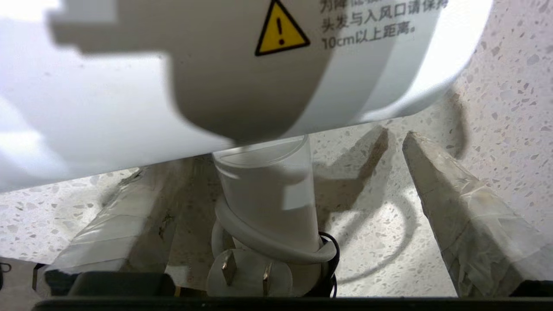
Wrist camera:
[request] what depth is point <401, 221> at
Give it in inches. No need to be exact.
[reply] 7 inches
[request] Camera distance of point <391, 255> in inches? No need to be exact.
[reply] 8 inches
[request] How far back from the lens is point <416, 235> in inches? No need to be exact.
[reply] 7 inches
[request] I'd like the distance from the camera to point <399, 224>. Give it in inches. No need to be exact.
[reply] 7 inches
